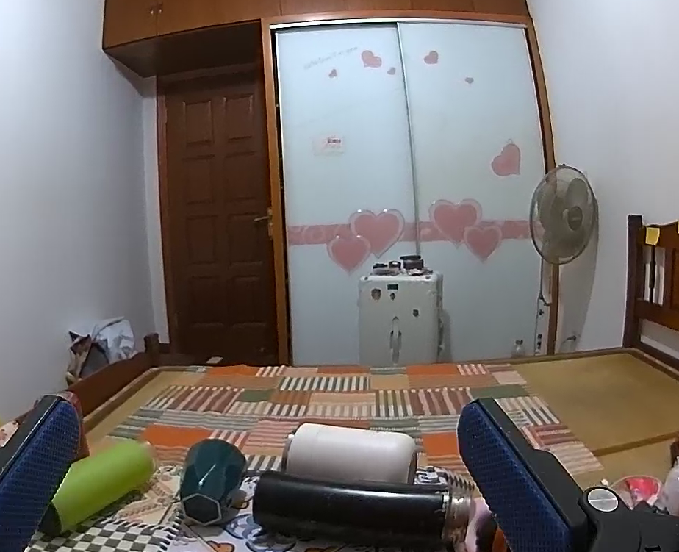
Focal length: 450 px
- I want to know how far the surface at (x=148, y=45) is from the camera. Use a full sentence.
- By my estimate, the surface at (x=148, y=45) is 232 centimeters from the camera.
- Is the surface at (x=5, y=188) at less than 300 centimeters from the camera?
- Yes
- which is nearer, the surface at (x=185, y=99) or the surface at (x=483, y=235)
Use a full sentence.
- Of the two, the surface at (x=185, y=99) and the surface at (x=483, y=235), the one nearest the camera is the surface at (x=483, y=235).
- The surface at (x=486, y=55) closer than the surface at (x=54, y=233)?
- No
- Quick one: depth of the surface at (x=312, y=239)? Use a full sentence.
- From the lens, the surface at (x=312, y=239) is about 236 centimeters away.
